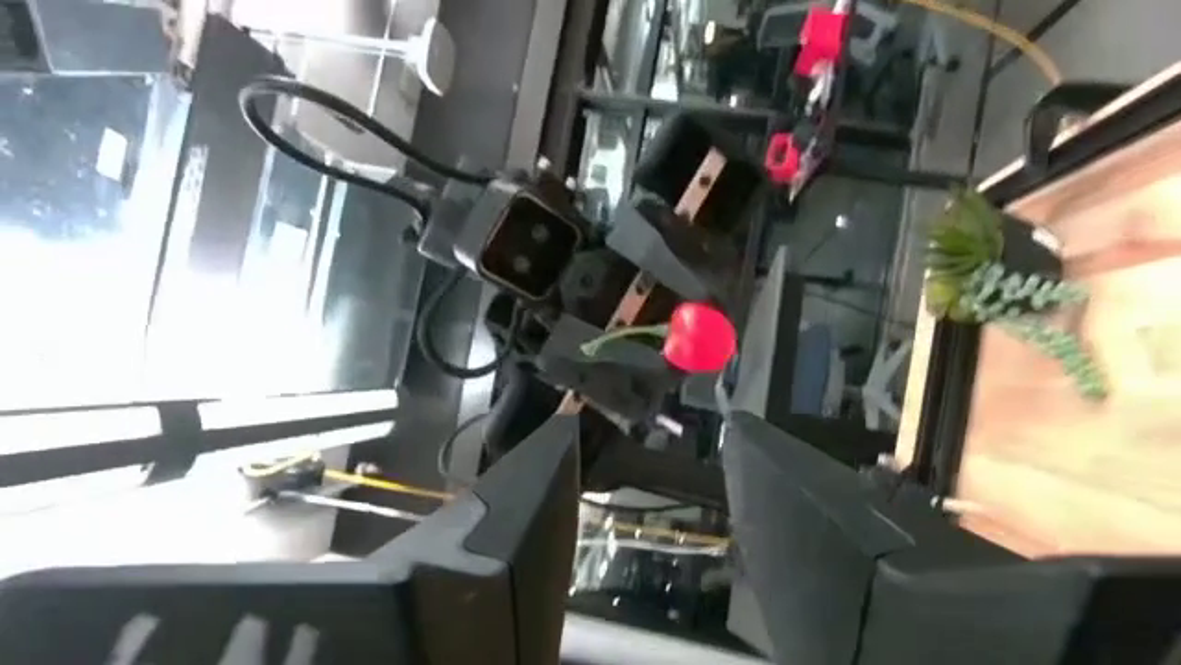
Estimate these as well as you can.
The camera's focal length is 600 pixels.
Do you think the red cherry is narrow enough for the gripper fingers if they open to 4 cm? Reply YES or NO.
YES
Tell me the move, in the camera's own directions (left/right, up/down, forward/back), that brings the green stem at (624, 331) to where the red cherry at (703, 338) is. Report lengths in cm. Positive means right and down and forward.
2.5, 0.3, -6.5
